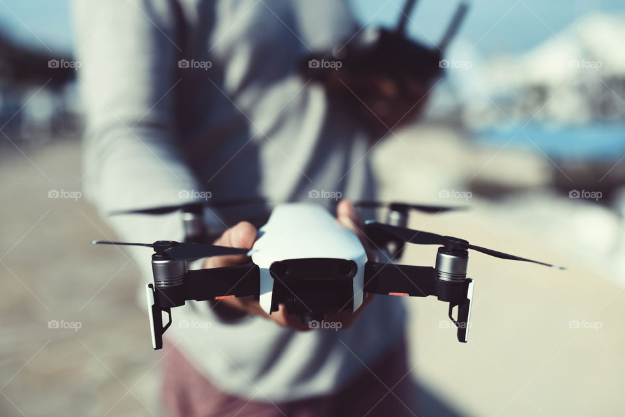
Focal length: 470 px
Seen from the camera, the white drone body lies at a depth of 256 millimetres.
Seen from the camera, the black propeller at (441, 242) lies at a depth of 267 millimetres.
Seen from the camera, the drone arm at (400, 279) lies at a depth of 264 millimetres.
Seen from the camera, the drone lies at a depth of 251 millimetres.
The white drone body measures 65 millimetres across.
